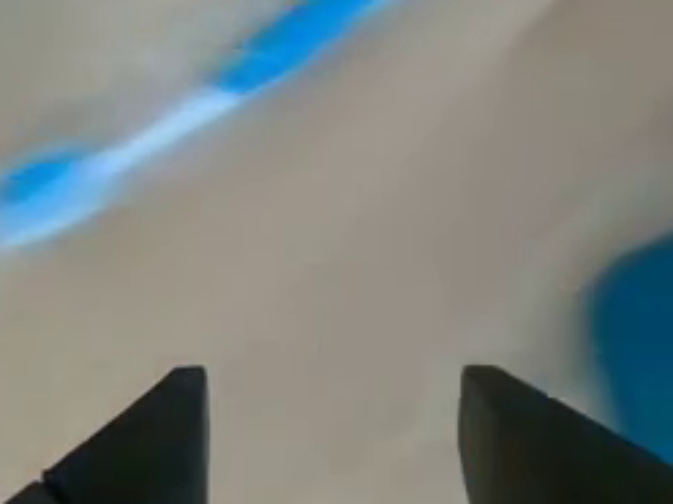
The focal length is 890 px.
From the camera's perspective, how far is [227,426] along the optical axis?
0.233 metres

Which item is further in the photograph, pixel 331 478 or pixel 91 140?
pixel 331 478

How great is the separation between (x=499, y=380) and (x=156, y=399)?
3.9 cm

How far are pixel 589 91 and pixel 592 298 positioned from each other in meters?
0.060

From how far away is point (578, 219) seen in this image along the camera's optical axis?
0.253 metres

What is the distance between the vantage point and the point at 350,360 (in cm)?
24.1

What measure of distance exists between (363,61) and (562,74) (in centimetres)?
5.7

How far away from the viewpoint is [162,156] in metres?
0.206

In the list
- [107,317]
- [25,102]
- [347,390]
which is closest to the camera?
[25,102]

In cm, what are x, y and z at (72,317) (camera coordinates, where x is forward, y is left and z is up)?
(20.9, 6.4, -1.6)

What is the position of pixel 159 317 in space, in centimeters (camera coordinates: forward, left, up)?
(21.7, 4.5, -1.6)

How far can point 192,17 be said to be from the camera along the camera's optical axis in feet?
0.652

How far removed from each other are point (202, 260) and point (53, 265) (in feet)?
0.119

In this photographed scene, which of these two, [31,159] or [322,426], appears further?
[322,426]

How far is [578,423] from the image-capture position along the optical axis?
0.296 ft

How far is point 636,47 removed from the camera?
24.4 cm

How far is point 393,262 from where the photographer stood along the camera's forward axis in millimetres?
237

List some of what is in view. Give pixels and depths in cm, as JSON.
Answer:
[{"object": "loose blue-and-white toothbrush", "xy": [298, 17], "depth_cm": 20.8}]
